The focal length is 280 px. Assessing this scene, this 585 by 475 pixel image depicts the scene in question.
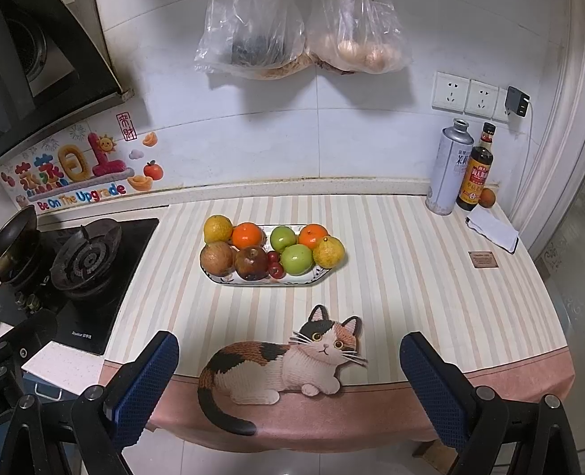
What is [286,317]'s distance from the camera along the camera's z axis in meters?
0.48

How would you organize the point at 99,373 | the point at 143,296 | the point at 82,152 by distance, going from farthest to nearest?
the point at 82,152 → the point at 143,296 → the point at 99,373

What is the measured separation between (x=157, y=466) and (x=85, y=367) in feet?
2.77

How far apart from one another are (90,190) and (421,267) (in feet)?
3.16

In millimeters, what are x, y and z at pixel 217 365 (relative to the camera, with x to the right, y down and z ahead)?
(-127, 214, 418)

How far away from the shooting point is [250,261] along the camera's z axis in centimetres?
50.0

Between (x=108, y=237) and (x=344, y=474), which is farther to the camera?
(x=344, y=474)

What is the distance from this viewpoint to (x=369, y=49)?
37.1 cm

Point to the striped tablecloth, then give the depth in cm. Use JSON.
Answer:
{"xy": [402, 291], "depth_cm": 49.5}

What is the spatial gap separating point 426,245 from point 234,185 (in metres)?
0.50

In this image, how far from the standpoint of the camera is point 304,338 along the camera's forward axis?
447 mm

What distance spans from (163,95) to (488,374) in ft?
2.85

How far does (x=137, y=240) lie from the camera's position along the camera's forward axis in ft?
2.13

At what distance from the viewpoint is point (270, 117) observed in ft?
1.90

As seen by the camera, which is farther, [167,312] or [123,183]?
[123,183]

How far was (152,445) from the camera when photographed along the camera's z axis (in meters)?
0.85

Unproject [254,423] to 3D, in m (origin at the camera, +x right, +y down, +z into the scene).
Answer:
(-0.056, 0.280, 0.346)

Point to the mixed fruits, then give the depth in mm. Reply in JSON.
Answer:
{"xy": [283, 237], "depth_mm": 546}

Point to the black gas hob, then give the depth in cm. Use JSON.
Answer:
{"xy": [86, 265], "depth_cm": 57.7}

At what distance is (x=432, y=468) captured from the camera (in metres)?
0.73

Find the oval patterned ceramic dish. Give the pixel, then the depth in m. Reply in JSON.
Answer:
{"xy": [218, 279], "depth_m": 0.523}
